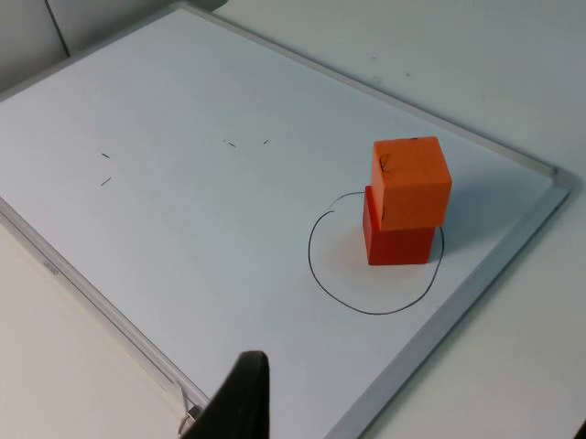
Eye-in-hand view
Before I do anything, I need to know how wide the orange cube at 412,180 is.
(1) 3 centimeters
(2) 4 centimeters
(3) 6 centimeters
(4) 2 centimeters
(3) 6 centimeters
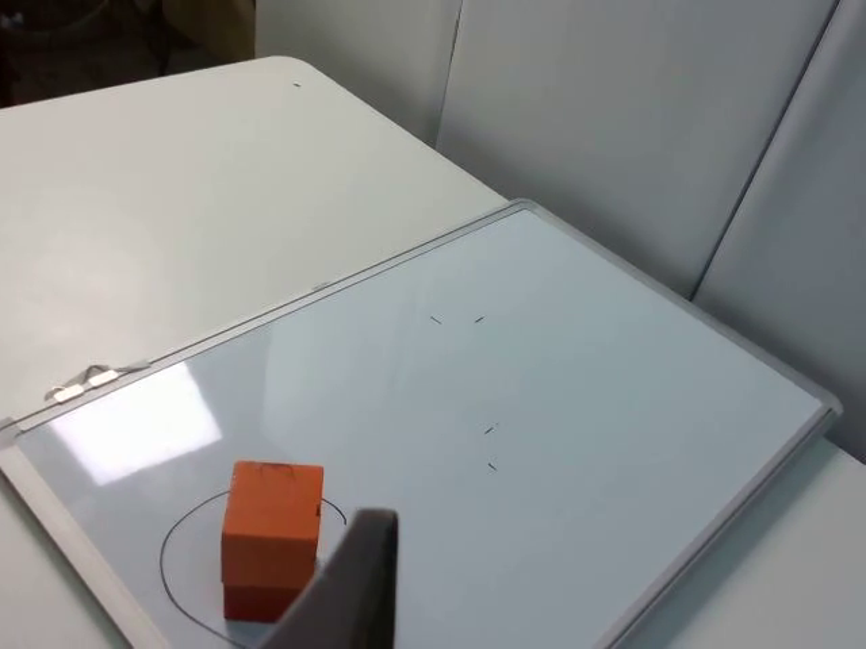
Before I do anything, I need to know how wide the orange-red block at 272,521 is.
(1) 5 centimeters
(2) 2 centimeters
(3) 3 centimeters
(1) 5 centimeters
